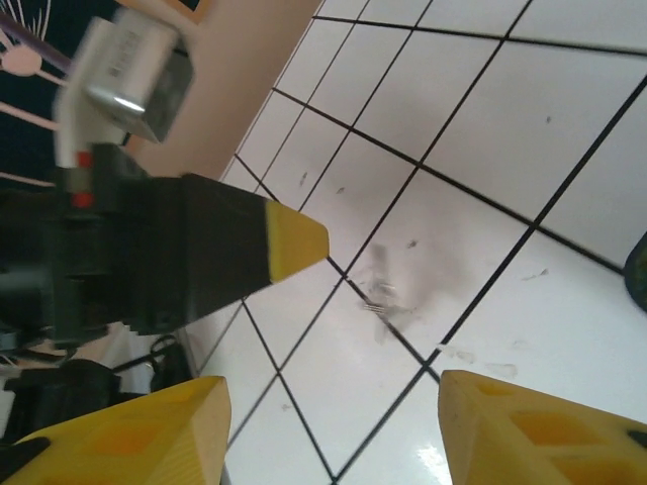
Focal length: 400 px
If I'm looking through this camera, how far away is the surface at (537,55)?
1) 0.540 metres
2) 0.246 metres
2
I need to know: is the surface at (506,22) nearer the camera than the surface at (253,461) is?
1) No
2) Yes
2
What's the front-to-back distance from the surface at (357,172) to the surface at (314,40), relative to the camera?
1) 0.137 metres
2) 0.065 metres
1
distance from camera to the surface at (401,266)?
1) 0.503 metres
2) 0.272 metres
2
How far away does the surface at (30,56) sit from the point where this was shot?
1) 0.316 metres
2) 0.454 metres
2
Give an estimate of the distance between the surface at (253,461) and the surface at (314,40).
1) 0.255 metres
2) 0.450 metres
2
